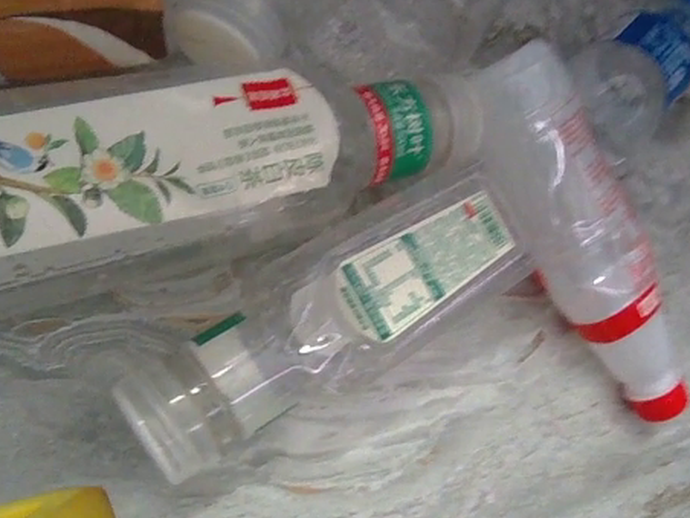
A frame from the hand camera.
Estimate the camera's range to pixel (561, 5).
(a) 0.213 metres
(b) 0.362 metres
b
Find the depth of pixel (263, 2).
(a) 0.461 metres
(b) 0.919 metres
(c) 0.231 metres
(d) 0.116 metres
c
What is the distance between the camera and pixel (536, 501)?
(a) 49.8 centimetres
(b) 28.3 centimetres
b
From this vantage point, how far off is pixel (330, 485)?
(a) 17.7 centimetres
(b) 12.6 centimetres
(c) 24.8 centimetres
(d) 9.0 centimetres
c
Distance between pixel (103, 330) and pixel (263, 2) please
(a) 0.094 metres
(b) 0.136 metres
b
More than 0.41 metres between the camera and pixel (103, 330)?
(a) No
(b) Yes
a
